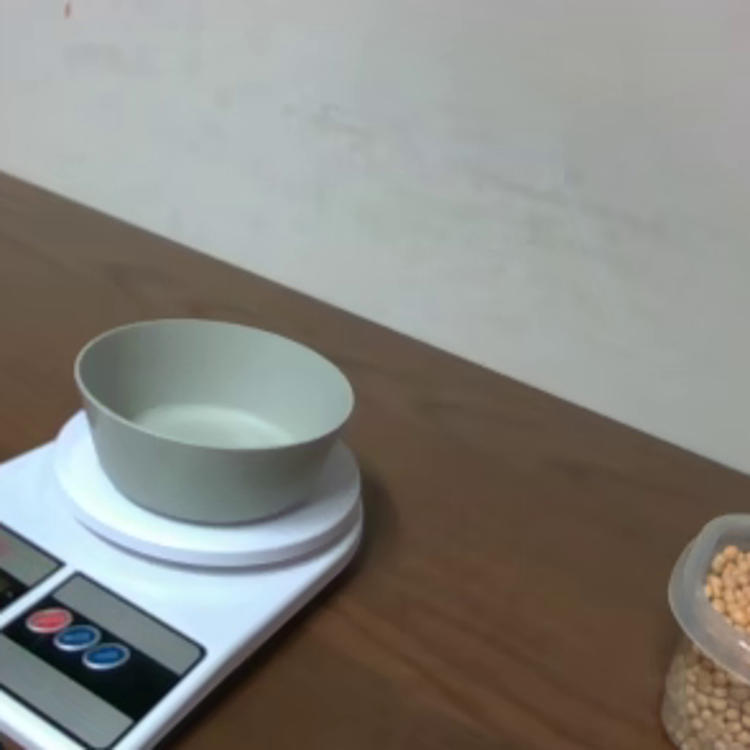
Q1. Let's figure out how wide the bowl located at (215,404) is.
A1. 110 mm

Q2. If I'm looking through this camera, how far away is the scale located at (103,603)?
A2. 321 mm or so.

Q3. What depth would a depth sensor at the camera report for the bowl located at (215,404)?
A3. Close to 415 mm.

Q4. Using depth, how far is the bowl located at (215,404) from the scale located at (103,603)?
A4. That's roughly 128 mm.

